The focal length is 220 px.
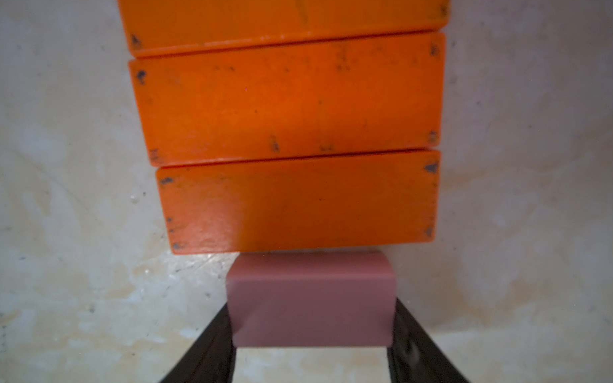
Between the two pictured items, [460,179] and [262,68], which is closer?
[262,68]

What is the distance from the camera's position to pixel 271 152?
0.229 feet

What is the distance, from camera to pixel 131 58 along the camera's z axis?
76 mm

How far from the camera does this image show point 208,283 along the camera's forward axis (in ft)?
0.32

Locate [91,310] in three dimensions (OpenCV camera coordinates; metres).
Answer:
(-0.096, 0.050, 0.099)

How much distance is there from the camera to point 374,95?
6.5 centimetres

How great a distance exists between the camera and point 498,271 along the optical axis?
0.312ft

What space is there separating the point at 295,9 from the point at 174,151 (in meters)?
0.05

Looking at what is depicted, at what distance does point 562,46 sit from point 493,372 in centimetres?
12.8

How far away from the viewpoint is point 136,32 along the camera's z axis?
6.2 cm

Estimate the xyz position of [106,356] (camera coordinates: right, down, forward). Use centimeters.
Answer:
(-9.4, 7.2, 10.5)

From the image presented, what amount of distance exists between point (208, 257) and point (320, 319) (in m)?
0.05

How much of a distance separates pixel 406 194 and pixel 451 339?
7.6 cm

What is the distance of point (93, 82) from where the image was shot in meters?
0.08

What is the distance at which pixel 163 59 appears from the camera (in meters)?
0.06

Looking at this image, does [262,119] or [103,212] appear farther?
[103,212]

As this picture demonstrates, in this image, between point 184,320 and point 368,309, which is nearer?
point 368,309

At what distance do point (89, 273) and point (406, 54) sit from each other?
14.3 centimetres

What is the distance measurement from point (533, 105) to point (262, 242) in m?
0.10

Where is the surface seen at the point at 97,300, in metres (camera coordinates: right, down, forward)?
(-0.092, 0.045, 0.098)

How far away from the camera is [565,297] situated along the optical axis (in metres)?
0.10
